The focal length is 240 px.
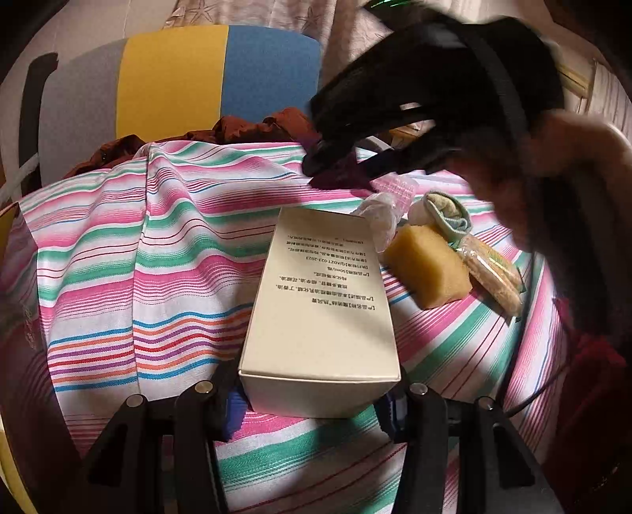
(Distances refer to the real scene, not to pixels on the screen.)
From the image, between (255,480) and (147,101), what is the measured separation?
93.7 cm

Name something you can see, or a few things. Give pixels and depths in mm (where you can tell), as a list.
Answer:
- rolled cloth [446, 213]: 198 mm
- cracker pack [492, 273]: 185 mm
- yellow sponge [428, 268]: 168 mm
- cream carton [322, 300]: 89 mm
- purple packet [336, 178]
- striped tablecloth [158, 252]: 146 mm

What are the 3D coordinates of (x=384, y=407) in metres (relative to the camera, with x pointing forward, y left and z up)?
(0.074, -0.026, -0.046)

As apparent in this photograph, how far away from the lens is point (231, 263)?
0.503 ft

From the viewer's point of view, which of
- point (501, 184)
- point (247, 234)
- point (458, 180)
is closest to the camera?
point (501, 184)

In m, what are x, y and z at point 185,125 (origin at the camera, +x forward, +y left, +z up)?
(0.623, 0.420, 0.507)

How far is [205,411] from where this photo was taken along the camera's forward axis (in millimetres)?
63

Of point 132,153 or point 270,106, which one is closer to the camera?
point 132,153

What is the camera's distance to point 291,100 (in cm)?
74.2

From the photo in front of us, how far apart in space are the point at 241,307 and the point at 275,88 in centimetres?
90.0

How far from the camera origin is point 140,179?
0.217 meters

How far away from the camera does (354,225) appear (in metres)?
0.129

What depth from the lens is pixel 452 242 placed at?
0.658 ft

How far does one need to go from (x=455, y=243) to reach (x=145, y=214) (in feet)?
0.921

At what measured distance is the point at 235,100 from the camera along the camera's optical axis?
0.652 meters

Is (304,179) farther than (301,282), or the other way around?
(304,179)

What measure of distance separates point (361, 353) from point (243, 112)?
2.942 feet

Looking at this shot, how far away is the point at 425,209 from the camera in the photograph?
0.206 metres
